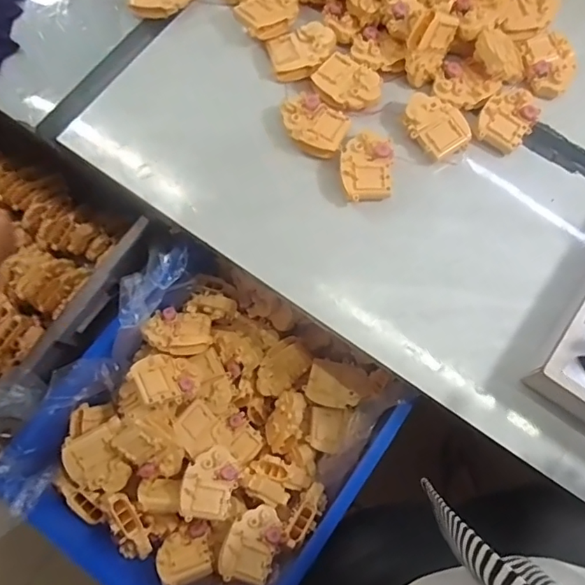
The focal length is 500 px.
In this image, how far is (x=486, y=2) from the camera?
2.223ft

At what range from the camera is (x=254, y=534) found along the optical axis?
680 mm

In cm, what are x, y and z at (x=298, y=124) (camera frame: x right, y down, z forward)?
(1.1, -23.0, 68.7)

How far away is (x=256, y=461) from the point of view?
0.757 meters

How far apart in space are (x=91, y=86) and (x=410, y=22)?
48.1cm

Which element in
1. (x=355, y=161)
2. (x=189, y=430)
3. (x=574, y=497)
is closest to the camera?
(x=574, y=497)

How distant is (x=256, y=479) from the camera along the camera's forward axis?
2.325 feet

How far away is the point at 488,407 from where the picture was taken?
1.965 feet

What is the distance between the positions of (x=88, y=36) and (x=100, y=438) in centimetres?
60.4

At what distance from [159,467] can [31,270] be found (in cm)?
42.6

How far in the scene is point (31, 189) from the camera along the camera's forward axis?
96.6cm

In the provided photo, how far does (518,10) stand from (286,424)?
70.8 cm

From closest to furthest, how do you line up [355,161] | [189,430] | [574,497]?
1. [574,497]
2. [355,161]
3. [189,430]

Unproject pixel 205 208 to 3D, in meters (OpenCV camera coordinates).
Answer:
(-0.115, -0.114, 0.697)

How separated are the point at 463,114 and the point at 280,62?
275 mm

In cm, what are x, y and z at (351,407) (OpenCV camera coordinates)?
(9.4, 18.0, 77.2)

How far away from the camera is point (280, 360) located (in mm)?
769

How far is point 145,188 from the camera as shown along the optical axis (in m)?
0.703

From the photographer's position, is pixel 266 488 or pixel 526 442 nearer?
pixel 526 442

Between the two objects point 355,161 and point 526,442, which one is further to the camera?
point 355,161

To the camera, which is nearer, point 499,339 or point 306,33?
point 499,339

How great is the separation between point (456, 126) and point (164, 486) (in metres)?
0.648

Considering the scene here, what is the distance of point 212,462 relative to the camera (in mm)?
717
